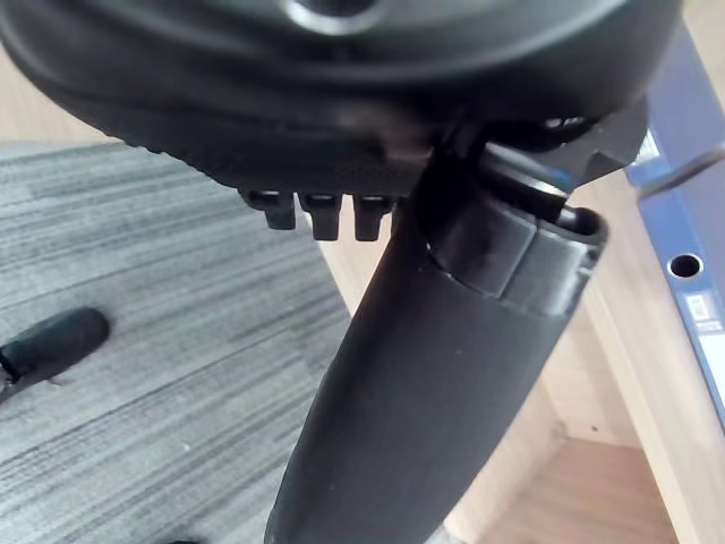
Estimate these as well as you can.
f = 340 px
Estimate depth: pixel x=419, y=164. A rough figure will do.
Roughly 62 mm.
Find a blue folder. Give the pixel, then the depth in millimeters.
x=697, y=227, 317 mm
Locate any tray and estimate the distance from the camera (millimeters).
This photo doesn't show any tray.
